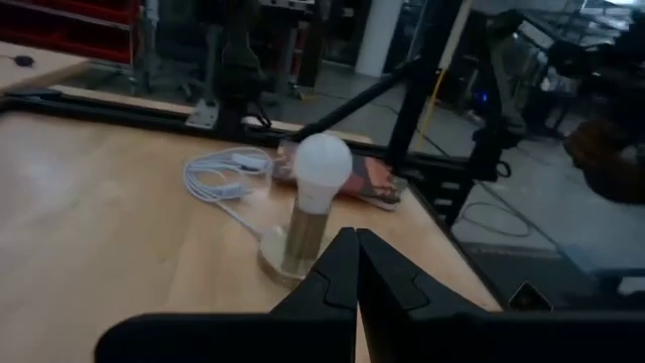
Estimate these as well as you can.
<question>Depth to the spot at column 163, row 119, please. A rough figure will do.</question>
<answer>around 62 cm</answer>
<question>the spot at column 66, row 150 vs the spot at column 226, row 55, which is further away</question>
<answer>the spot at column 226, row 55</answer>
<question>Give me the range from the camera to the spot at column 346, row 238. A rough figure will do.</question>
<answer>around 9 cm</answer>
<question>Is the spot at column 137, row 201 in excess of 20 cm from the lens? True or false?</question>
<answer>true</answer>
